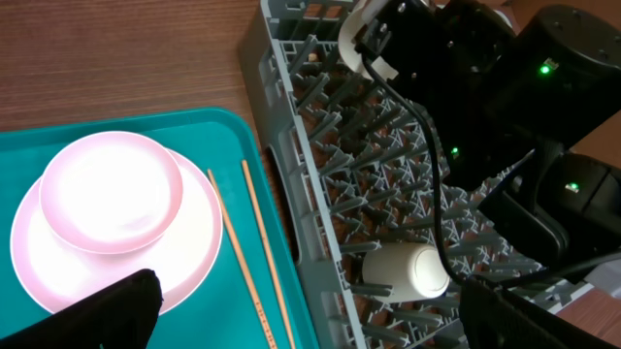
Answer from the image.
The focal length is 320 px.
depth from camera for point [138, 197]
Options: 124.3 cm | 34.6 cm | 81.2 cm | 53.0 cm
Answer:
34.6 cm
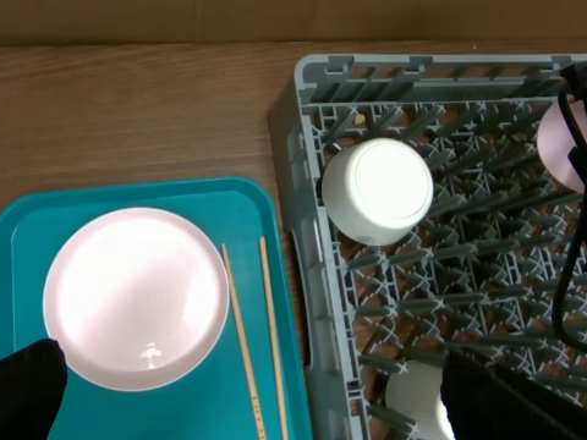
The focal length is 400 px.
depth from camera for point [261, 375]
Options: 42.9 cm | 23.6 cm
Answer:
42.9 cm
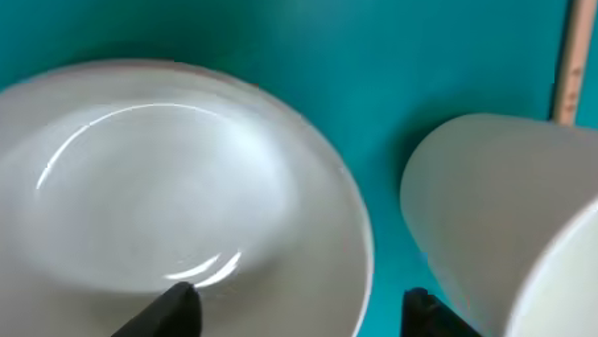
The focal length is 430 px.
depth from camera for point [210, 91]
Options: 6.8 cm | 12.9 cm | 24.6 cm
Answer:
12.9 cm
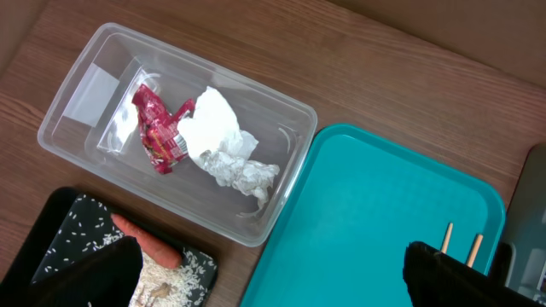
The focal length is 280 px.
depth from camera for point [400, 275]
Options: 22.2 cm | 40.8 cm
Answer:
40.8 cm
